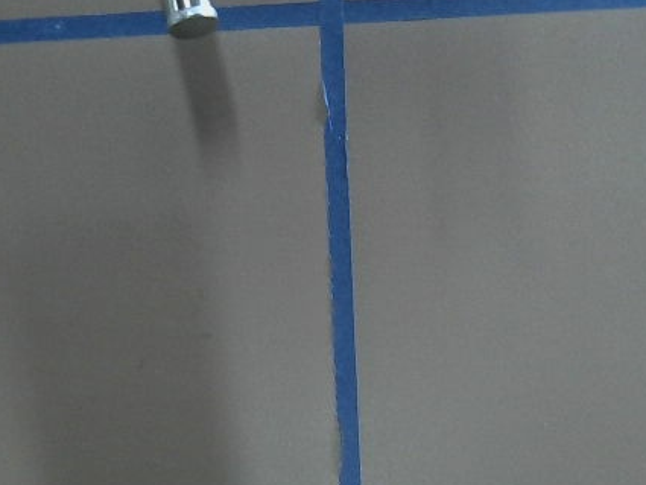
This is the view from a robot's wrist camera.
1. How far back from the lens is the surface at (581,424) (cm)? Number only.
31.8
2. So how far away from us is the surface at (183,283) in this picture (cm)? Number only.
31.4
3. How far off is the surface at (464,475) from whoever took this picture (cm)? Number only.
31.9
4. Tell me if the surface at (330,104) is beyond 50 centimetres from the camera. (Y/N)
N.
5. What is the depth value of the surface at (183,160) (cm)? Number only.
31.2
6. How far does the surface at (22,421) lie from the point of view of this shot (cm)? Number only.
31.7
